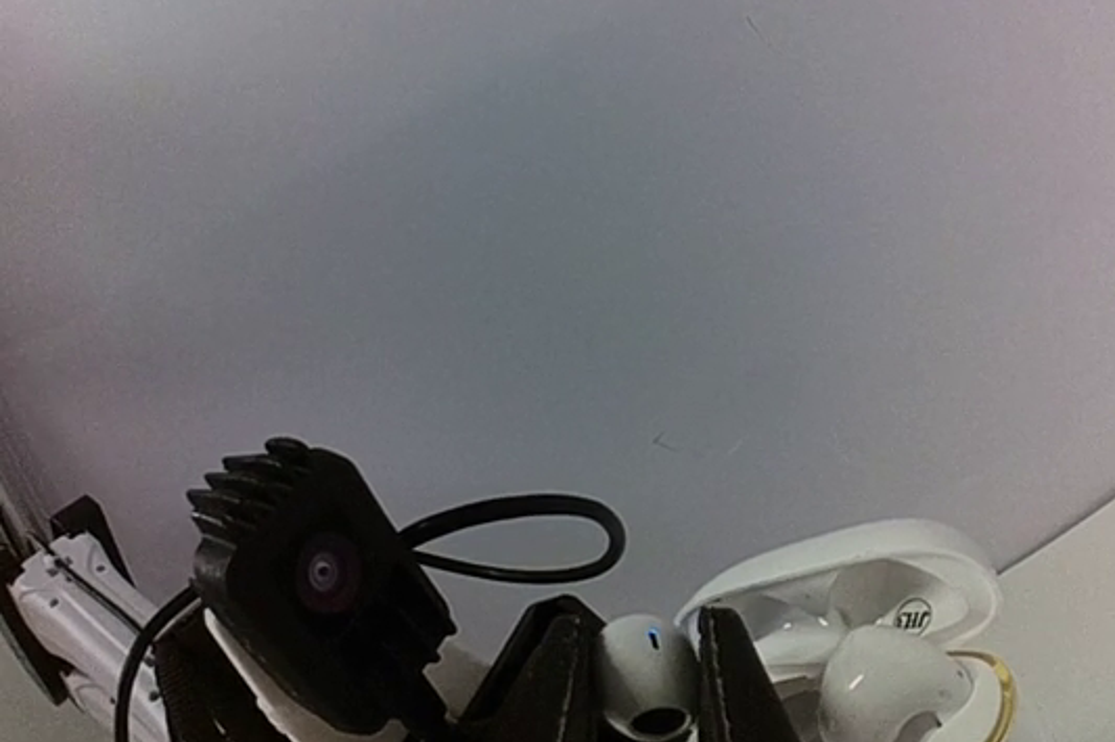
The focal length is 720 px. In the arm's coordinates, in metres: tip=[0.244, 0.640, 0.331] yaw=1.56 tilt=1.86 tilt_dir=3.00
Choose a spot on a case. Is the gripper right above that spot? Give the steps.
Case: pixel (900, 573)
Spot straight below the gripper: (650, 647)
Error right in the picture: about 0.037 m
Error up in the picture: about 0.000 m
Picture right, in the arm's axes = (cos(yaw), sin(yaw)) = (cos(1.56), sin(1.56)) = (0.011, 1.000)
Picture up, in the arm's axes = (-sin(yaw), cos(yaw)) = (-1.000, 0.011)
Move = error right * picture right + error up * picture up = 0.037 * (0.011, 1.000) + 0.000 * (-1.000, 0.011) = (0.000, 0.037) m
Target = tip + move = (0.244, 0.640) + (0.000, 0.037) = (0.244, 0.677) m
Distance to move = sqrt(0.000^2 + 0.037^2) = 0.037 m
Lined up (within 0.02 m)? 0.037 >= 0.02, so no
